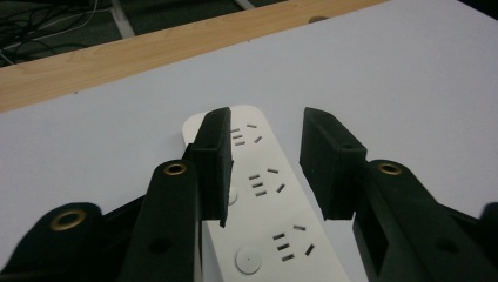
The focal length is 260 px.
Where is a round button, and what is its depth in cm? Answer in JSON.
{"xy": [248, 256], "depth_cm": 14.3}
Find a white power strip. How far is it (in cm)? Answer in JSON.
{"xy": [271, 246], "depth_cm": 14.9}
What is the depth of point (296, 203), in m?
0.166
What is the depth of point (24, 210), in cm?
18.1
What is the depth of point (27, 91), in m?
0.267
